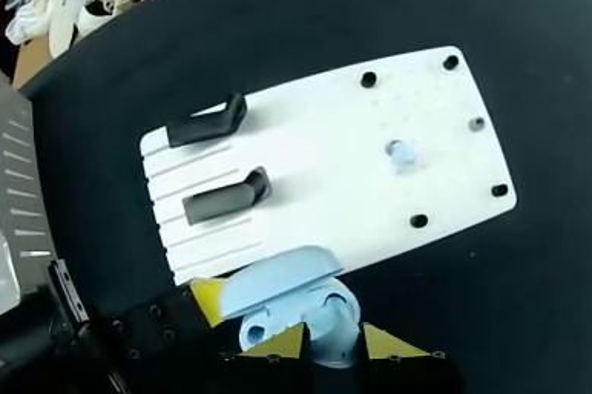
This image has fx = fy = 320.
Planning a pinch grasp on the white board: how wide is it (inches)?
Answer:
6.3 in.
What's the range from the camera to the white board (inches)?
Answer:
9.9 in.
